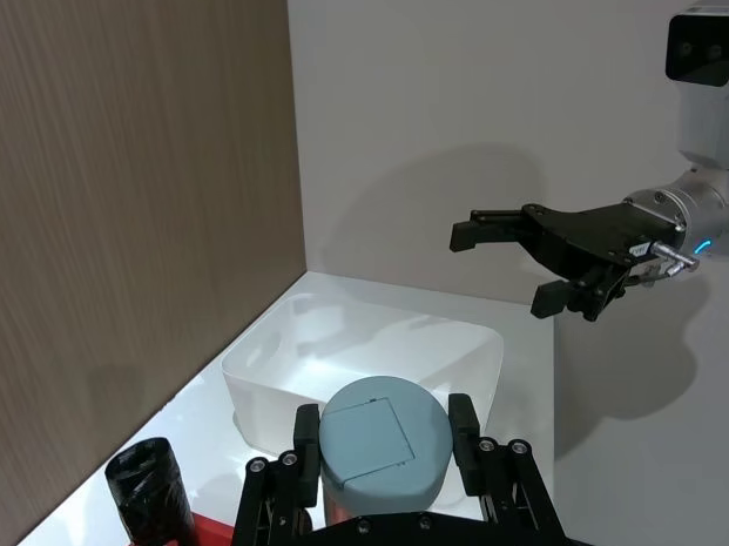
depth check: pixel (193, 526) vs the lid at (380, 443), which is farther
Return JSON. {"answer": "pixel (193, 526)"}
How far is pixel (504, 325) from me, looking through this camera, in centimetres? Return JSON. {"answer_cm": 81.4}
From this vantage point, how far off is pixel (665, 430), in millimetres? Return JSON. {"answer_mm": 881}
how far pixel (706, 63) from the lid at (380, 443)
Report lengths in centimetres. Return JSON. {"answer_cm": 29.6}
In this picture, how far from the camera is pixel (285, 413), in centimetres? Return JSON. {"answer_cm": 50.0}
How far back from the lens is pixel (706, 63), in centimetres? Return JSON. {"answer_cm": 27.6}
